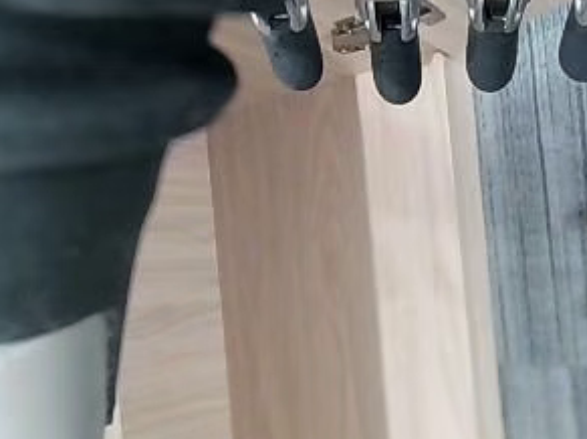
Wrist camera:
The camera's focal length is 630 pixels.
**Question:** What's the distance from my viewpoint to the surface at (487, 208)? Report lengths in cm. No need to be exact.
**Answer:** 67 centimeters, roughly.

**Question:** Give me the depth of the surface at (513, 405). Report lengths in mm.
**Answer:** That's 651 millimeters.

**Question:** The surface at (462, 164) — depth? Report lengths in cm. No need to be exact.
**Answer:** Around 65 centimeters.

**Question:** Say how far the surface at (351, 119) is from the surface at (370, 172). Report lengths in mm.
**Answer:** 60 millimeters or so.

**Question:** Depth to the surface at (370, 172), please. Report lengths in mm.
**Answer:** Around 678 millimeters.

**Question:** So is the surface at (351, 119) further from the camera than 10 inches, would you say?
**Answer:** Yes

